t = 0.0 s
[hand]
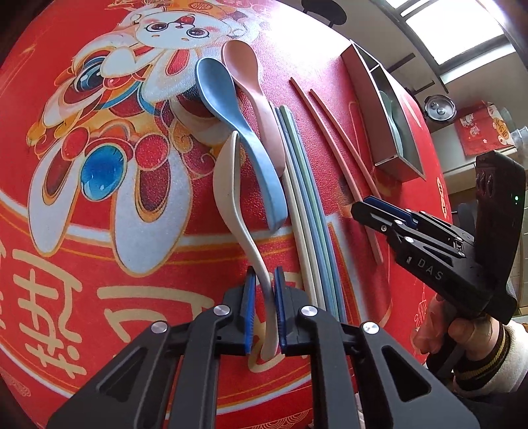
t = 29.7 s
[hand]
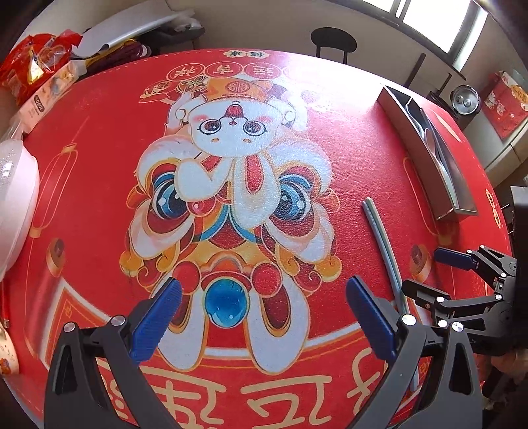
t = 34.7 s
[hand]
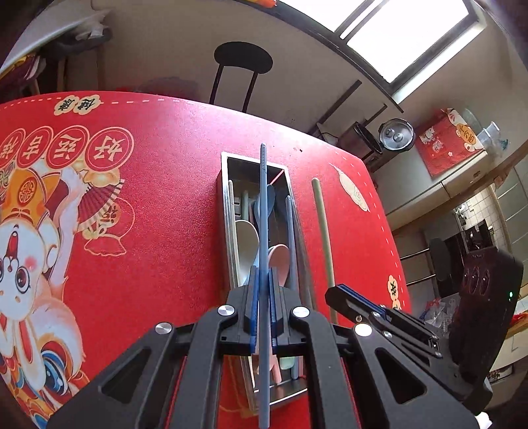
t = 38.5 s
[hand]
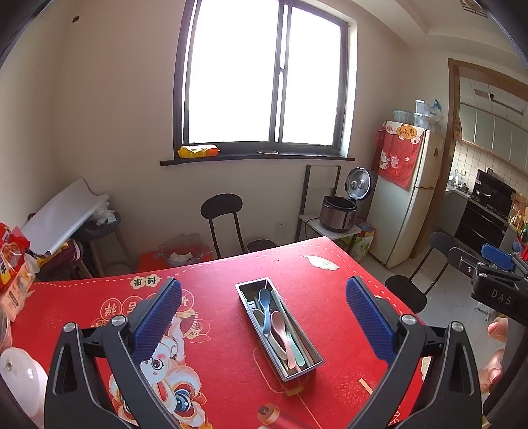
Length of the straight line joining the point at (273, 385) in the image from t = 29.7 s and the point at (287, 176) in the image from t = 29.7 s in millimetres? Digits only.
191

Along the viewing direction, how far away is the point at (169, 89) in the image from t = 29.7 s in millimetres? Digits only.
255

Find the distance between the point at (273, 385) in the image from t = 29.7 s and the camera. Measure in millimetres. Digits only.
120

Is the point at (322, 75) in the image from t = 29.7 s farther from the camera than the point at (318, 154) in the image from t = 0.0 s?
Yes

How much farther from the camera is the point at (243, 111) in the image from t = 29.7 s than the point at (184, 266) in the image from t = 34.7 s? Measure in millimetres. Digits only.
43

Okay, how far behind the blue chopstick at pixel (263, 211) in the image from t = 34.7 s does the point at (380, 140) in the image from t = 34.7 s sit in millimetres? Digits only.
1008

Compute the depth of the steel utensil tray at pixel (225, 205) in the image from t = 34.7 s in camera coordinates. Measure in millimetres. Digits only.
203

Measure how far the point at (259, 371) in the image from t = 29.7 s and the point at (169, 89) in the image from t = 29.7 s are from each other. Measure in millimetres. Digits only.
383

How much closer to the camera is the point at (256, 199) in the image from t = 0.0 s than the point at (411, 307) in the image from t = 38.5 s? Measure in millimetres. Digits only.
647

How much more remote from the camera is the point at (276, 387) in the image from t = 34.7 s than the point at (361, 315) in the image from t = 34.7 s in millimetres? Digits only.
46

